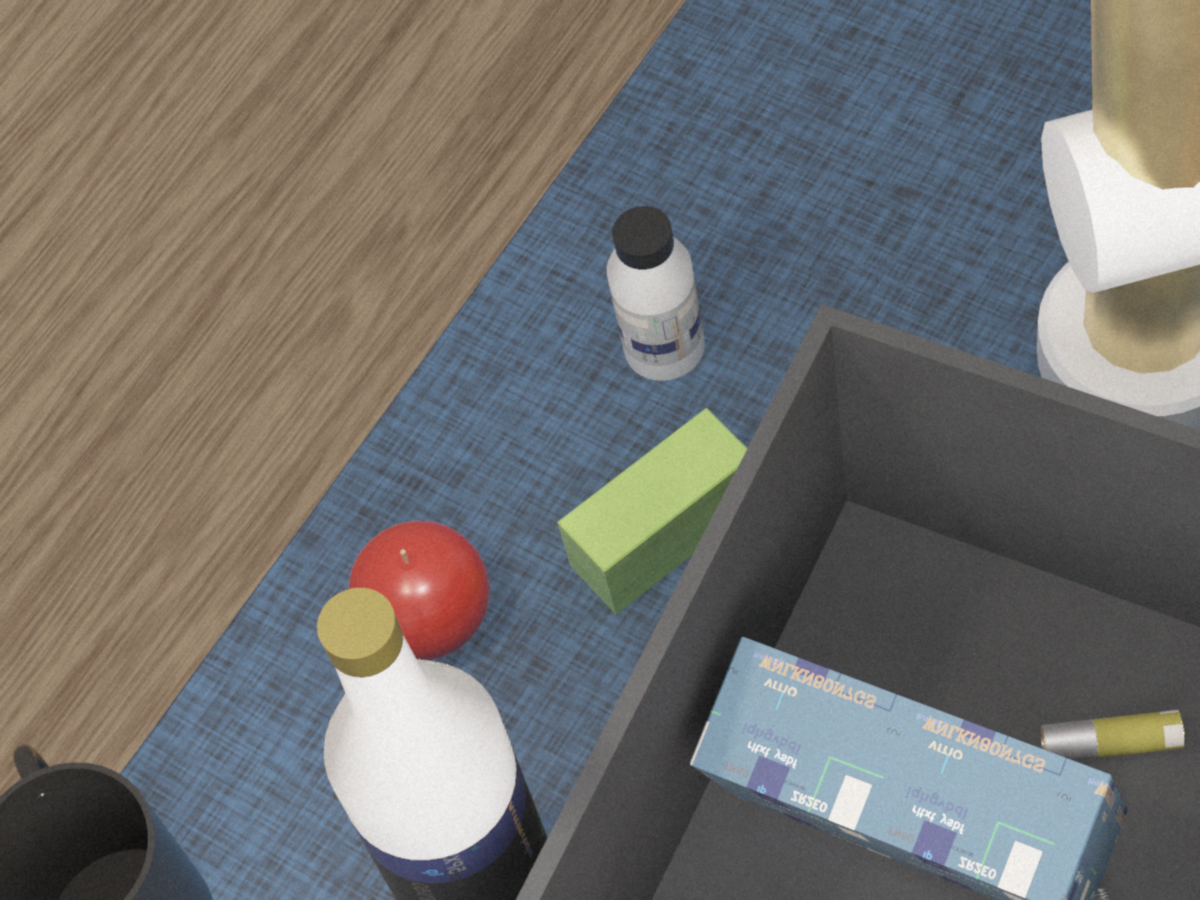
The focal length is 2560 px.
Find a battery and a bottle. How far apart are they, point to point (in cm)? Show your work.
Battery: at (1114, 735), depth ~ 121.0 cm
Bottle: at (654, 296), depth ~ 129.6 cm
Offset across the image ~ 30.3 cm
Depth offset = 129.6 - 121.0 = 8.6 cm
Total distance = sqrt(offset across the image**2 + depth offset**2) = sqrt(30.3**2 + 8.6**2) = 31.5 cm
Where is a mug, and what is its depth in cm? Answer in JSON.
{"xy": [86, 838], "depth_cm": 124.0}
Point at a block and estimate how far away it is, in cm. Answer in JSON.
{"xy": [652, 512], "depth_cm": 126.8}
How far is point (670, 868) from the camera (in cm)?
122.3
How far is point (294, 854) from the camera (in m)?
1.255
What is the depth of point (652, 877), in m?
1.204
